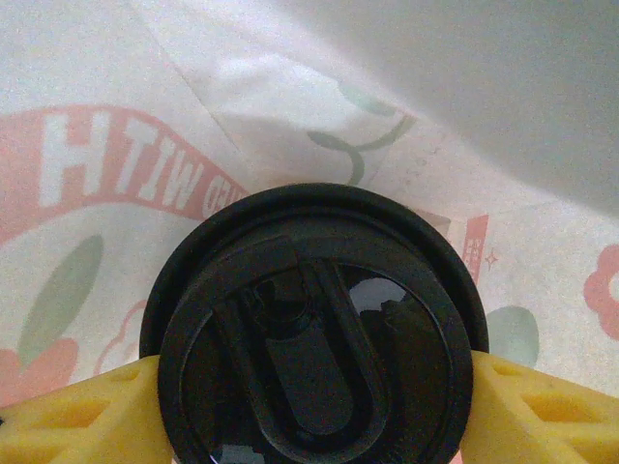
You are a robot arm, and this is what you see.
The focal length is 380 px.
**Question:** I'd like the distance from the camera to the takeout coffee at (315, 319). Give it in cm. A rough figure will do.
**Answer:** about 8 cm

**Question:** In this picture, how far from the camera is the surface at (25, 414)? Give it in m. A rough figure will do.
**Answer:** about 0.07 m

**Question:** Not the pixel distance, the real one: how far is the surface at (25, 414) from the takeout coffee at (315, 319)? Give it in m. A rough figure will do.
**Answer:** about 0.05 m

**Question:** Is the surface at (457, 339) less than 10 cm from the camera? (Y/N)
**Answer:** Y

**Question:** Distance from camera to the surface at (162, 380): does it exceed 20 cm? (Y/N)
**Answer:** N

